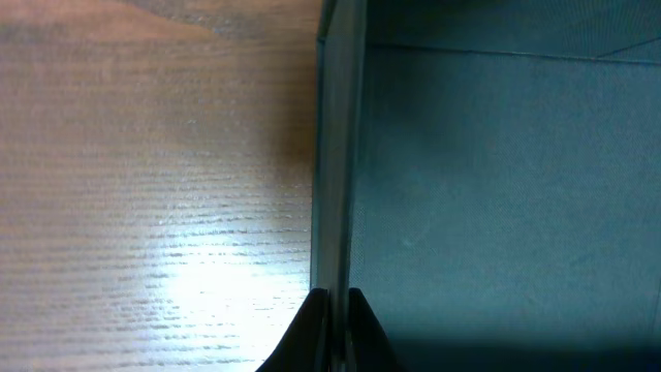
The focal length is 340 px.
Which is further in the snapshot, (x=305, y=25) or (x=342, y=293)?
(x=305, y=25)

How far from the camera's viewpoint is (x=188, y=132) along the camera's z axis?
0.135 metres

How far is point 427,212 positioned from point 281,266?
6.8cm

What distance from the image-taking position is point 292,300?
15.0 centimetres

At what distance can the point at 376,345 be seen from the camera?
0.204 ft

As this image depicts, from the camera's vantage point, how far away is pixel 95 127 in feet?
0.430

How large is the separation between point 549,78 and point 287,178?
0.119 meters

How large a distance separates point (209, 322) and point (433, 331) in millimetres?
101

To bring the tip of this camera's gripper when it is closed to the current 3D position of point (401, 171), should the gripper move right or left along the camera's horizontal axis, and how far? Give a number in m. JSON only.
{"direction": "right", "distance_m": 0.030}

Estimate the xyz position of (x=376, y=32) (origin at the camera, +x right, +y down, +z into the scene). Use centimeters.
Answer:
(1.7, -6.0, 13.1)

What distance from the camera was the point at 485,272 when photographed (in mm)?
151

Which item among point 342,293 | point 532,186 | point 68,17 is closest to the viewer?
point 342,293

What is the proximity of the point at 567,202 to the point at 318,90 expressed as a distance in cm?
12.1

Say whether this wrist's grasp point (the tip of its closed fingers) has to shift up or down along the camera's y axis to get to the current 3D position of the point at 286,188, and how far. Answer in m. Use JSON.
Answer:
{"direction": "up", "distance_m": 0.033}

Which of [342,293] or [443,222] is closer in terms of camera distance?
[342,293]

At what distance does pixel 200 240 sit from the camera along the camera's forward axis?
142mm

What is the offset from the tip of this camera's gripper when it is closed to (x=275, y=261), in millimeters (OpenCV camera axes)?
(-24, -1, 52)

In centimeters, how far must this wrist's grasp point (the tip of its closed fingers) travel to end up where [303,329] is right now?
2.8

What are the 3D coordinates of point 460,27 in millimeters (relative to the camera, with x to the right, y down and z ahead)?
(49, -61, 129)

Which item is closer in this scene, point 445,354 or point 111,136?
point 111,136

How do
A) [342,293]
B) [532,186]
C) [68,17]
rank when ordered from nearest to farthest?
[342,293] < [68,17] < [532,186]

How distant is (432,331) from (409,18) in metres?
0.135

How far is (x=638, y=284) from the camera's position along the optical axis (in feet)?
0.523

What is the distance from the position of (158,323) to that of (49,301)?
0.147ft

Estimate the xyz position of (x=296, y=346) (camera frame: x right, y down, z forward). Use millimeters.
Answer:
(-7, 30, 62)

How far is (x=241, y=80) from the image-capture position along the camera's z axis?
13.4cm

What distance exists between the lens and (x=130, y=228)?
0.138 metres
